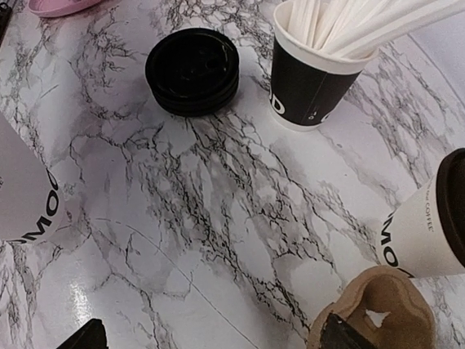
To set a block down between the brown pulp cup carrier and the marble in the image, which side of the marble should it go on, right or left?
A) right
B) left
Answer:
A
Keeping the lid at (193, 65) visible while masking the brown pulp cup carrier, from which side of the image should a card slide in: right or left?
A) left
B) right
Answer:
B
